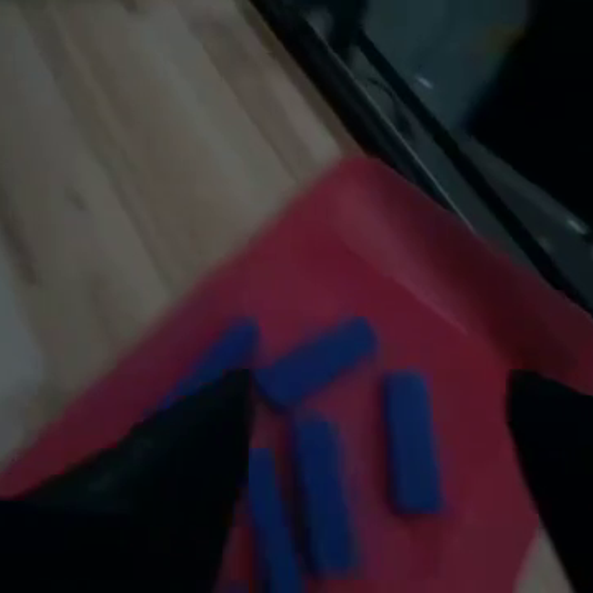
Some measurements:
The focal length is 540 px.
the blue block at (410, 425) length estimate - 7.4 centimetres
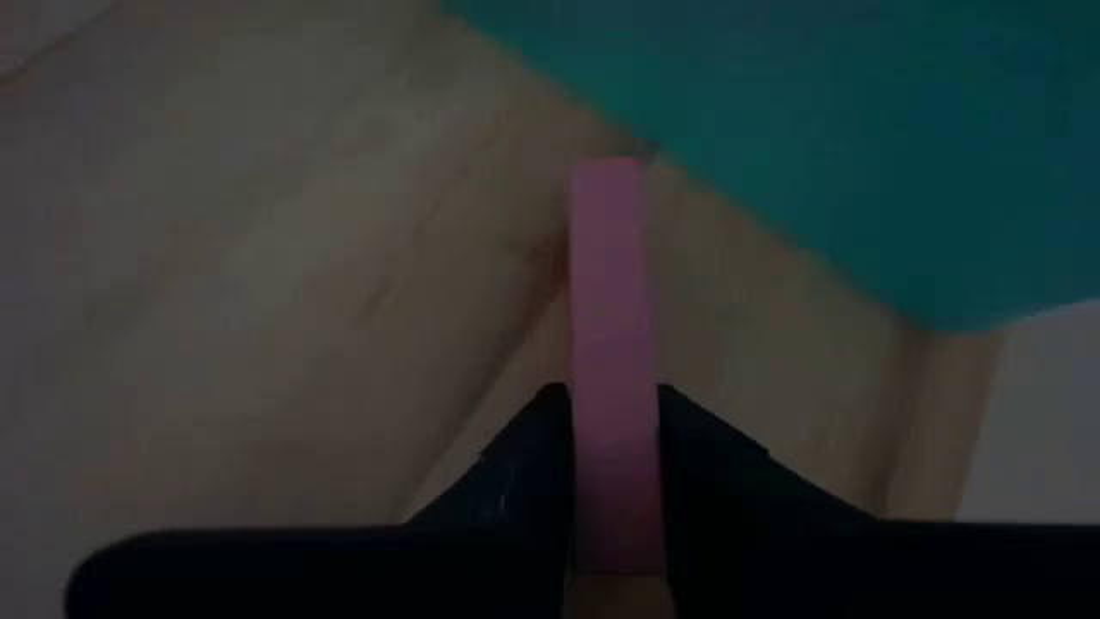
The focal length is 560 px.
the pink block at (621, 530) length estimate - 7.3 centimetres
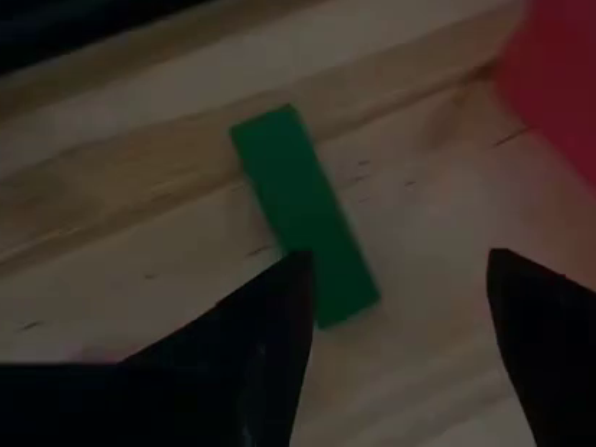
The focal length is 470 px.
the green block at (295, 195) length estimate - 7.2 centimetres
